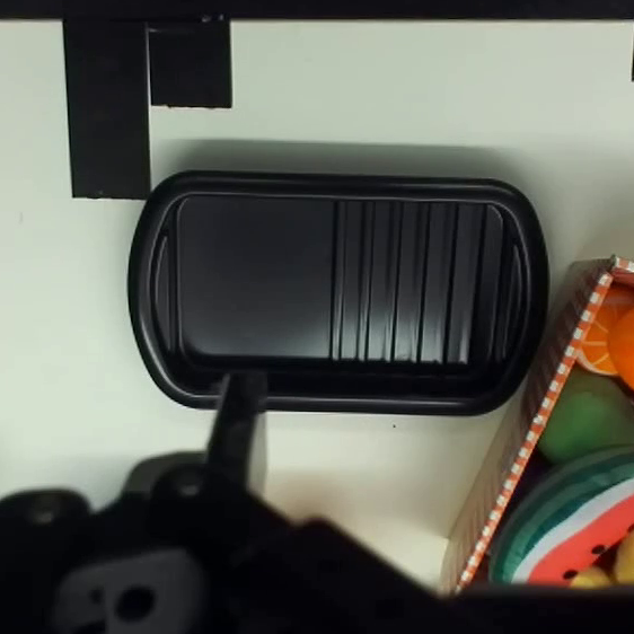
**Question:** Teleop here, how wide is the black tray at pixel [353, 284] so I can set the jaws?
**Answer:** 0.150 meters

